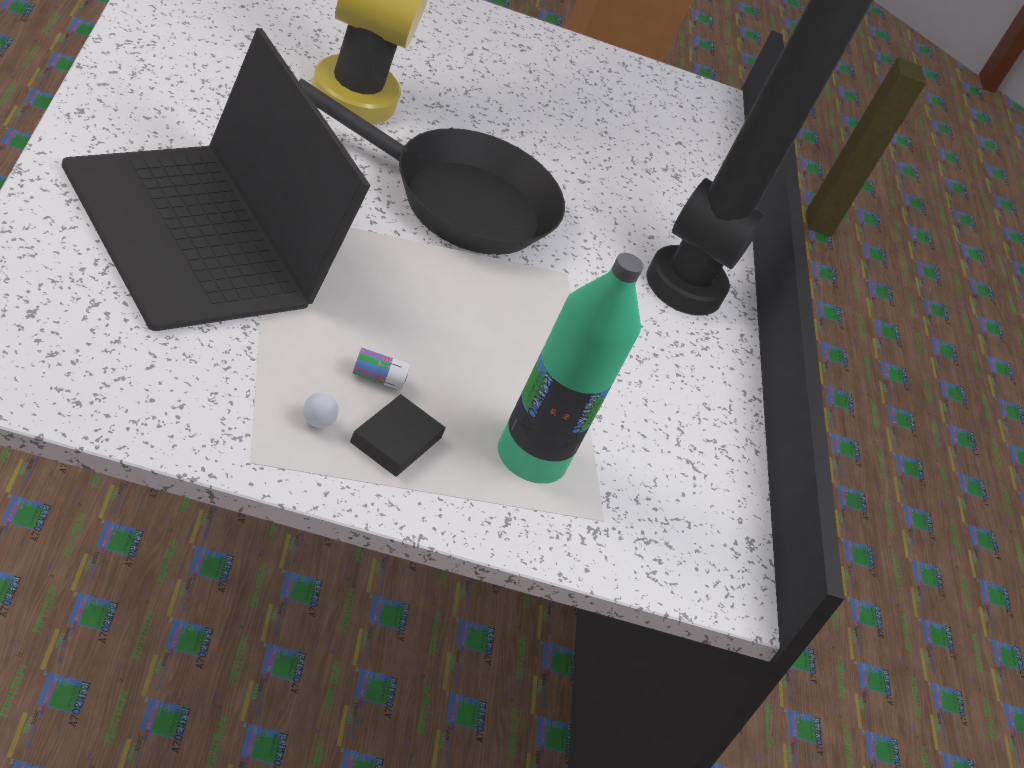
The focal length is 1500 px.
[request] camera to the laptop @ (228, 205) distance pls
Round it.
[reply] 6 feet.
[request] how far away is the ball @ (320, 410) from the camera in this shot
Round it.
[reply] 5 feet.
[request] What's the camera's distance to the box @ (397, 435)? Round it.
[reply] 6 feet.
[request] Where along the depth axis is the surface at (428, 437), counting from the camera? Round it.
[reply] 6 feet.
[request] Report the depth value at the surface at (383, 411). Round it.
[reply] 6 feet.
